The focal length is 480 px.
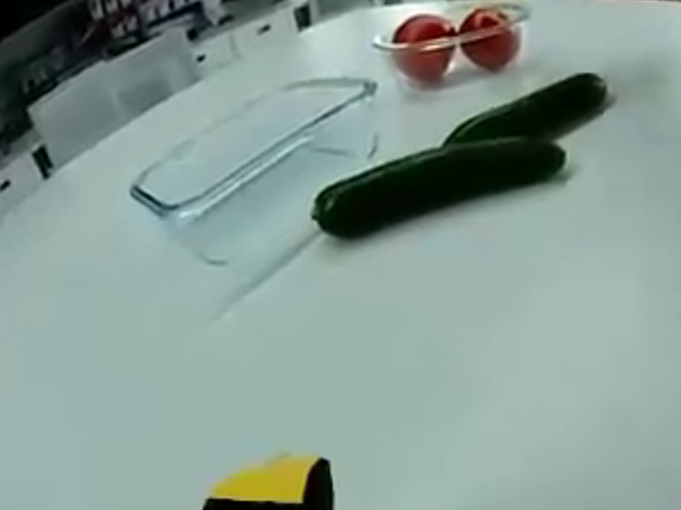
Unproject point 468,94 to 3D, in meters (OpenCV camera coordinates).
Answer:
(0.117, -0.154, 0.431)

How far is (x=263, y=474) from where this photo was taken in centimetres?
10.0

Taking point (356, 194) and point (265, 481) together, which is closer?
point (265, 481)

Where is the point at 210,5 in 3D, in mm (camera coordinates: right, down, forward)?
(-2112, -3371, 6084)

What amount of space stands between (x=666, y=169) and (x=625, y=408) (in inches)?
6.84

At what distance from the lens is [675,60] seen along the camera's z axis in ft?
1.185

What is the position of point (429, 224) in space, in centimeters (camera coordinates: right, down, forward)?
(5.3, -1.8, 28.3)

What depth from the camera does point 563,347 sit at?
0.179m

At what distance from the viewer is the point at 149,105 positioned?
113.5 centimetres

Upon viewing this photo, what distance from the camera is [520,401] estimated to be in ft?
0.552

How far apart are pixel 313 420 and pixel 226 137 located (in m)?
0.284

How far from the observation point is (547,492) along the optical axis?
136 mm

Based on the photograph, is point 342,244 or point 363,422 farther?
point 342,244

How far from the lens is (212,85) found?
986mm

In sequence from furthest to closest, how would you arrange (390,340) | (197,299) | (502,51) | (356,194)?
(502,51), (197,299), (356,194), (390,340)

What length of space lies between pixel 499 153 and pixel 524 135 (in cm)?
5.2

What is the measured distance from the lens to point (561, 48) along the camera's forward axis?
471 mm

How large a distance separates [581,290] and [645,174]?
0.108 metres

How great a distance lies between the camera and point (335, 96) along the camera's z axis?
1.255 ft

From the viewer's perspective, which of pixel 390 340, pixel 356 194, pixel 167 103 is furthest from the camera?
pixel 167 103

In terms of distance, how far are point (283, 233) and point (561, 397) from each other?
0.224 metres

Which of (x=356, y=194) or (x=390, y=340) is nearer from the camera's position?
(x=390, y=340)

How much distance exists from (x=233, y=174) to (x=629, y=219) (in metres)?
0.234
